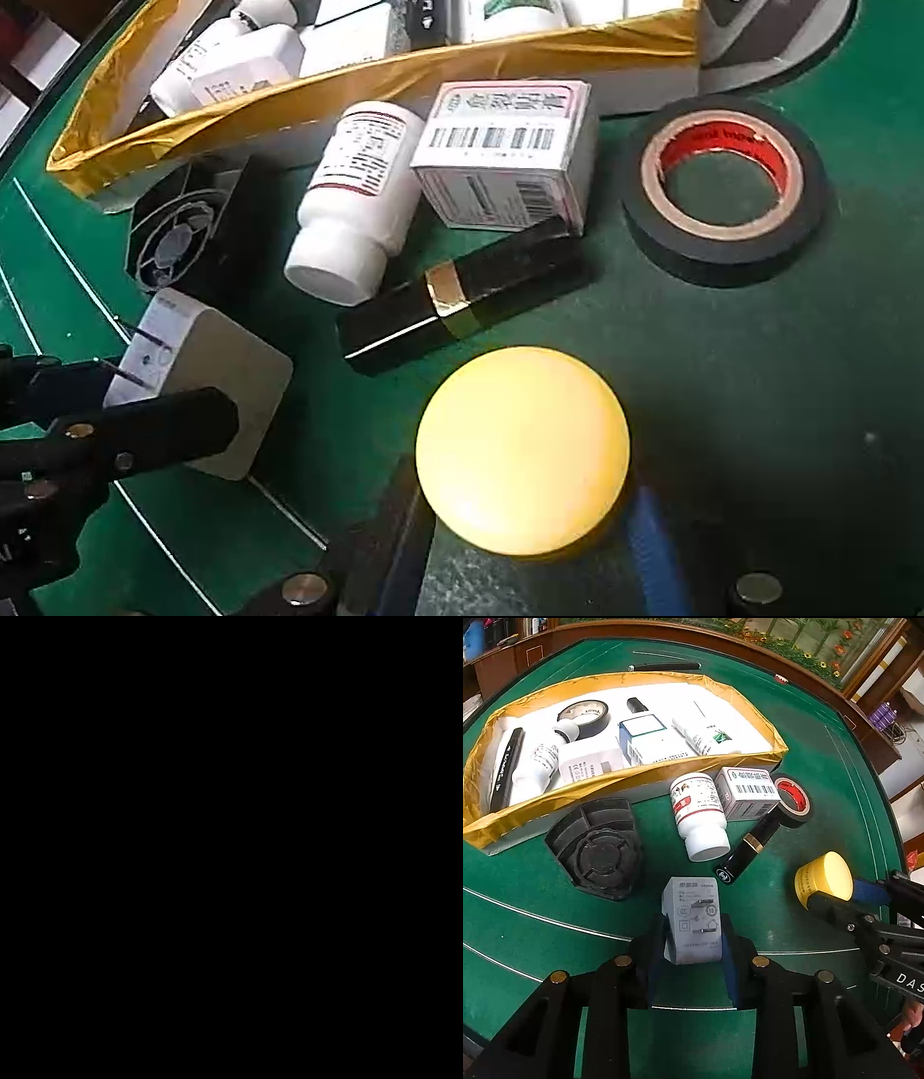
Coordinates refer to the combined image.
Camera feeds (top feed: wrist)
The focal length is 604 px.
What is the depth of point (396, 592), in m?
0.083
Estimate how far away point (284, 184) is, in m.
0.220
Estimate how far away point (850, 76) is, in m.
0.186
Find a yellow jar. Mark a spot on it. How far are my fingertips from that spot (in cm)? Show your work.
Where the fingertips would meet: at (536, 479), depth ≈ 12.9 cm
Yellow jar: at (522, 450), depth ≈ 10.5 cm
Ahead = object depth - fingertip depth = 10.5 - 12.9 = -2.4 cm
Right of the fingertips ≈ -0.3 cm
Down from the fingertips ≈ -1.2 cm
Total distance = √(ahead² + right² + down²) = √((-2.4)² + (-0.3)² + (-1.2)²) = 2.7 cm
